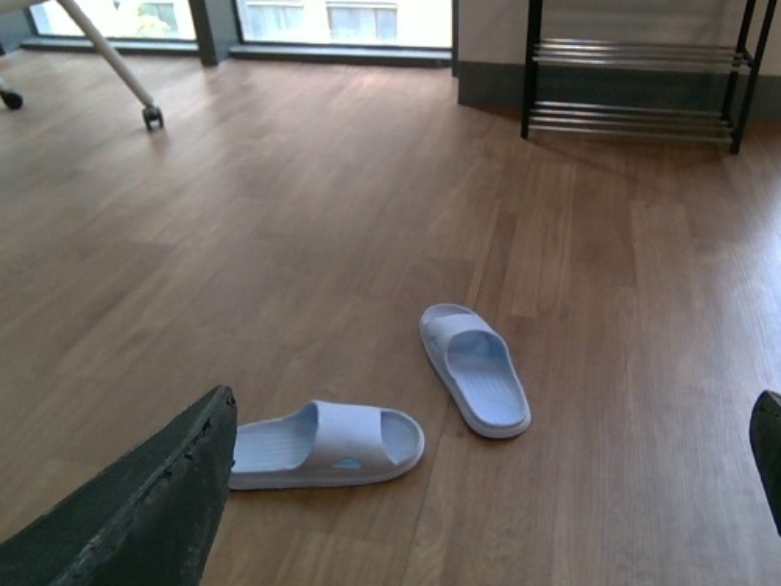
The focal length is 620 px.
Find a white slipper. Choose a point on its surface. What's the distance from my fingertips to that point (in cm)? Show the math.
Where the fingertips would meet: at (491, 407), depth ≈ 10.0 cm
White slipper: at (468, 354), depth ≈ 83.3 cm
Forward = object depth − fingertip depth = 83.3 − 10.0 = 73.3 cm
Right of the fingertips ≈ 2.6 cm
Down from the fingertips ≈ 9.4 cm
Total distance = √(forward² + right² + down²) = √(73.3² + 2.6² + 9.4²) = 73.9 cm
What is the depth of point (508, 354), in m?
0.82
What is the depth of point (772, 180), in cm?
133.7
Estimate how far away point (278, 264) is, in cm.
104.6
